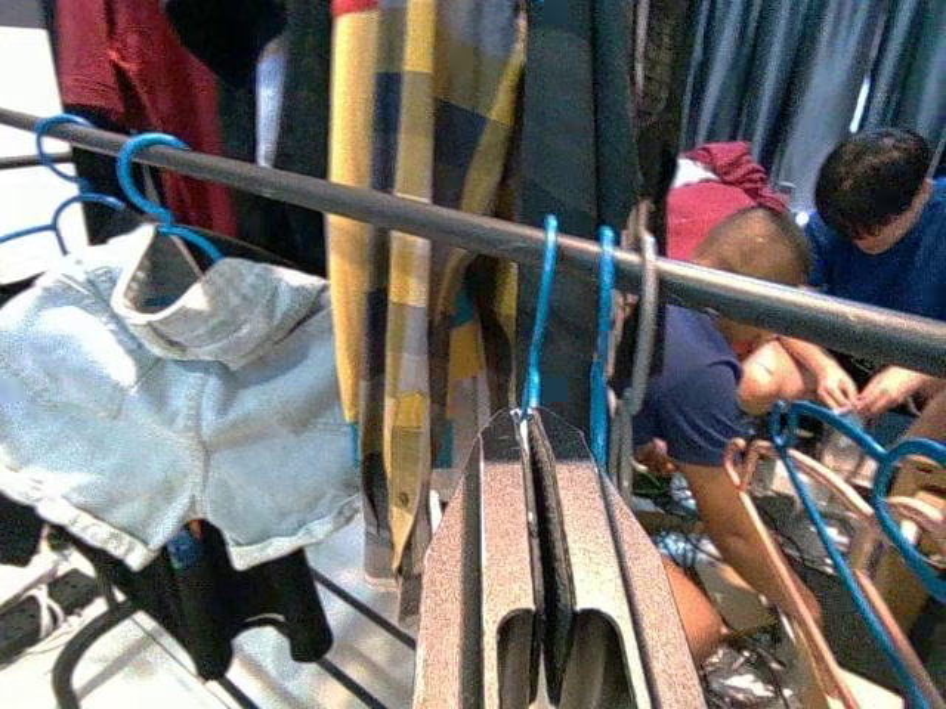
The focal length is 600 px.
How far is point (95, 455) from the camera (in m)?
0.517
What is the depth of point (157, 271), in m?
0.480
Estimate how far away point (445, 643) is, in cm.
6.5
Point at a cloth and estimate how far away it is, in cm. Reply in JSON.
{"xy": [166, 372], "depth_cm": 49.3}
